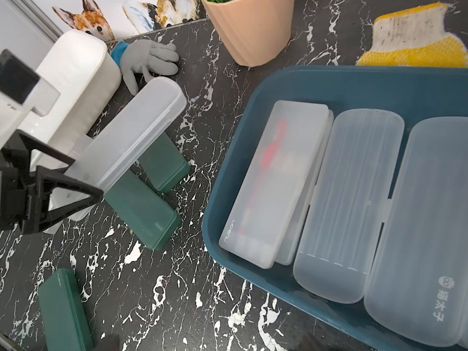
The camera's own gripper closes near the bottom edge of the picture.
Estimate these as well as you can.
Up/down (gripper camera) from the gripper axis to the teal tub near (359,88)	up
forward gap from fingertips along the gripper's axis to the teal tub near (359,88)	10.0 inches
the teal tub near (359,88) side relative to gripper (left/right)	right
